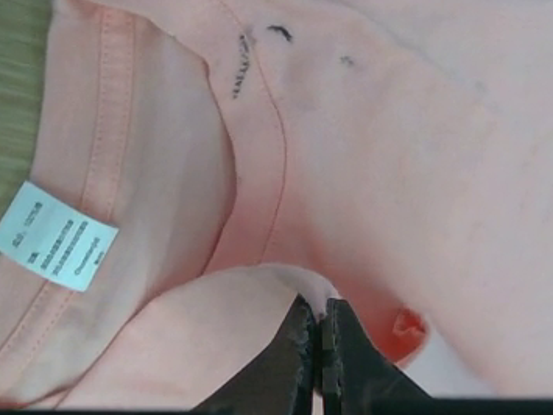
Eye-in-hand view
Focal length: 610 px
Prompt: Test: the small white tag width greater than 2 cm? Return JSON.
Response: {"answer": true}

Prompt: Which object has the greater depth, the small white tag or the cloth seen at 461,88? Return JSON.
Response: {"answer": "cloth"}

